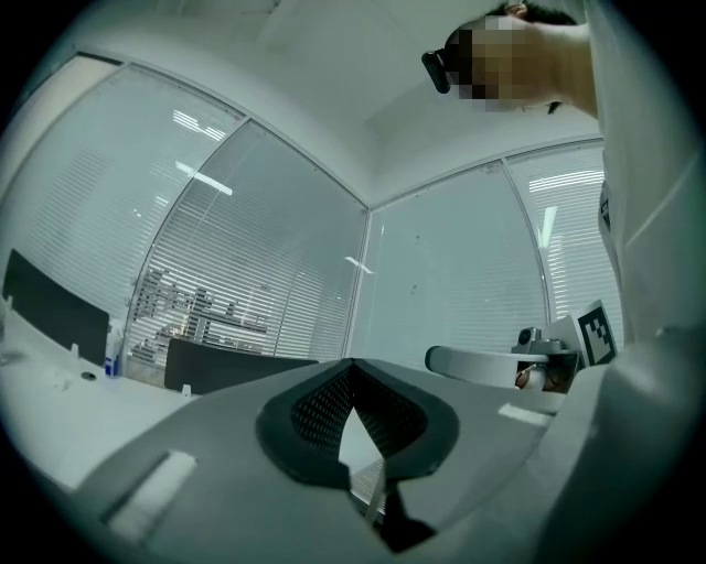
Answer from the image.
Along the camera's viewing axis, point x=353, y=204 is 1416 mm out.
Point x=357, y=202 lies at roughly 1457 mm from the camera.
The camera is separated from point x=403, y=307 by 999 mm.
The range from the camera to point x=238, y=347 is 711 mm.
